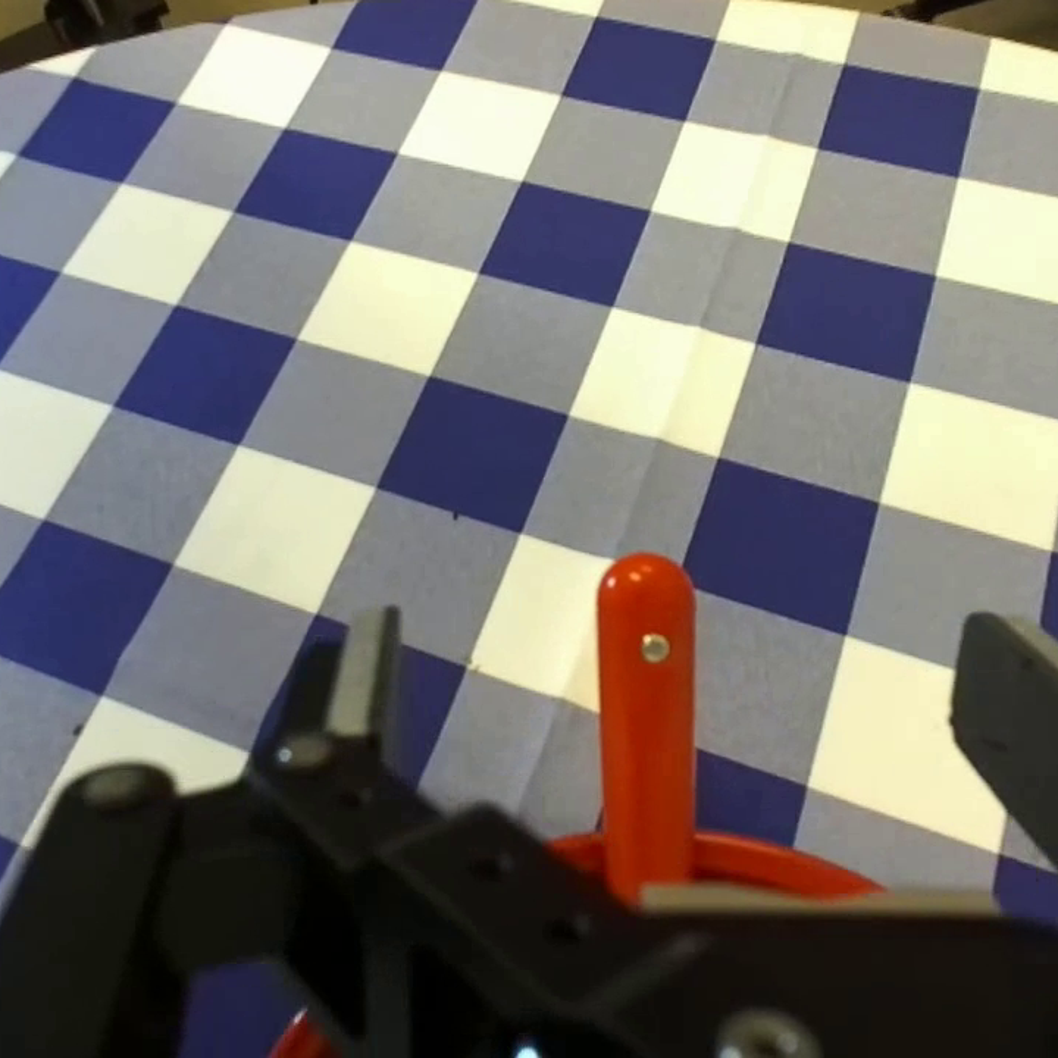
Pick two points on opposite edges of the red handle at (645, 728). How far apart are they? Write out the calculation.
Physical span ≈ 1.6 cm
Endpoints: (601, 728), (692, 728)
Span in the image = 692 - 601 = 91 px
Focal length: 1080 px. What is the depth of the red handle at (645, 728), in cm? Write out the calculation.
Distance from the camera = focal length · physical span / span in the image = 1080 · 1.6 / 91 = 19.0 cm
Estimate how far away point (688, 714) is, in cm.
19.2
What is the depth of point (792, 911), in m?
0.098
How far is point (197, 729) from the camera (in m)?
0.278
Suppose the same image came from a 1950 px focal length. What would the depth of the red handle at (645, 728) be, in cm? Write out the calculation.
Distance from the camera = focal length · physical span / span in the image = 1950 · 1.6 / 91 = 34.3 cm
